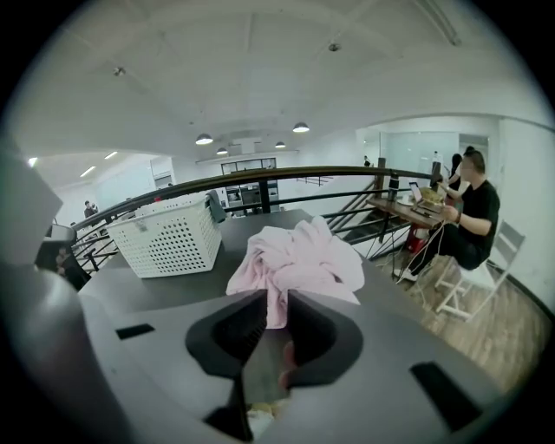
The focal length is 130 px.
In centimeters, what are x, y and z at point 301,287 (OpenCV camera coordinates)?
(3.0, 8.5, 16.6)

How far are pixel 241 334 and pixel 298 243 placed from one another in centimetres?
15.7

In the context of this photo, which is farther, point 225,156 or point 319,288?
point 225,156

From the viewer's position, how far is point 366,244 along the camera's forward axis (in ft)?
4.719

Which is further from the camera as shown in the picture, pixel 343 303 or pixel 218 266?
pixel 218 266

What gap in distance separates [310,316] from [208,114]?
5.086 meters

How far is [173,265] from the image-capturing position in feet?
1.060

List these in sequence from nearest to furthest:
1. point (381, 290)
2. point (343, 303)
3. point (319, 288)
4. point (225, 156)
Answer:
point (343, 303)
point (319, 288)
point (381, 290)
point (225, 156)

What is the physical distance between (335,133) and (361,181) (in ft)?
8.120

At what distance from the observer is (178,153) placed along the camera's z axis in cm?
370.0

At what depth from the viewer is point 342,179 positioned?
8.516 ft

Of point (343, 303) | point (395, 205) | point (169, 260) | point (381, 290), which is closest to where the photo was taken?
point (343, 303)

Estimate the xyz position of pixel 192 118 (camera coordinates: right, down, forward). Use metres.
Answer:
(-2.636, -3.233, 2.864)

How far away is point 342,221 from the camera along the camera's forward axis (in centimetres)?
292.7

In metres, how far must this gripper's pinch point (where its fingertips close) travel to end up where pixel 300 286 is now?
0.078

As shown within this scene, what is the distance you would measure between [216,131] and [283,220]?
5464mm

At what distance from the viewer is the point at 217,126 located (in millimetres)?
3785

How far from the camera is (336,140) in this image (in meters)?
3.891

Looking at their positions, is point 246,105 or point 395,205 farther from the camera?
point 246,105

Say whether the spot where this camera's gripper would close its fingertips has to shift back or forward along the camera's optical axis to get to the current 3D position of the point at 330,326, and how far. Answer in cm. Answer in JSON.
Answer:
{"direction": "back", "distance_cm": 4.9}

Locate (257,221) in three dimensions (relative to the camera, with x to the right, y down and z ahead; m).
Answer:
(-0.122, -0.019, 0.714)

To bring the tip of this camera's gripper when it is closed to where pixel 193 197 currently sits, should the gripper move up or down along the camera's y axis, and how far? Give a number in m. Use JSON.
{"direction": "up", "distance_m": 0.168}

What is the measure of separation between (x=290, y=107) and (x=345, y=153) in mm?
2352

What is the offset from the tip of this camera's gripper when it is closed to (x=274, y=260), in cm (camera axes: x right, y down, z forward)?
(0.0, 0.2, 9.0)

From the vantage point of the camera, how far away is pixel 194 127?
336.3 cm

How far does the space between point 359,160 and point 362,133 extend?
35.11 inches

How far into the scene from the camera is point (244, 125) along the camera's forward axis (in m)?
4.138
